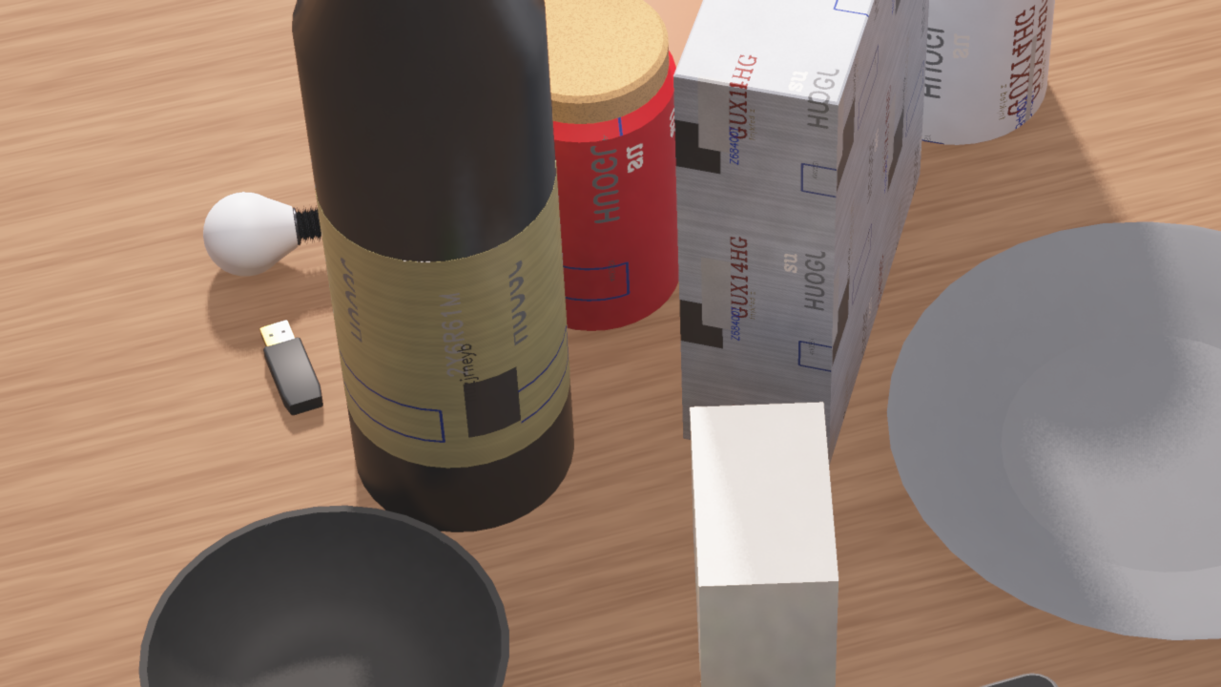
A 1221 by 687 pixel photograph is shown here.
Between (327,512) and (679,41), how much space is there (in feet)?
1.055

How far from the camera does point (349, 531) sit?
1225 mm

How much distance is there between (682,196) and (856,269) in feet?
0.316

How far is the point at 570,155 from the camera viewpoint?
1.243m

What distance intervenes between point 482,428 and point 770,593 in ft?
0.450

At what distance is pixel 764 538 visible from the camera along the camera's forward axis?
1.156m

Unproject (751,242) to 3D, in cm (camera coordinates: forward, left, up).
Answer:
(118.9, -5.2, 3.7)

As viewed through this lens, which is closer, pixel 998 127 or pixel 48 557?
pixel 48 557

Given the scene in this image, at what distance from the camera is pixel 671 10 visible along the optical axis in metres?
1.447

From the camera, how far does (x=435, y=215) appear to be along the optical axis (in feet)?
3.691

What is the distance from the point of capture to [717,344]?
4.059ft

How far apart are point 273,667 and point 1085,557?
1.024 ft

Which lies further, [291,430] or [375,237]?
[291,430]

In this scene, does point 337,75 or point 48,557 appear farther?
point 48,557

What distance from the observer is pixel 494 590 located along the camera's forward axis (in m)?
1.194

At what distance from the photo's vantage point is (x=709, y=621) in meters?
1.158

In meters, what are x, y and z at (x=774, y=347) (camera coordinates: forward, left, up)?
(1.229, -0.062, -0.002)
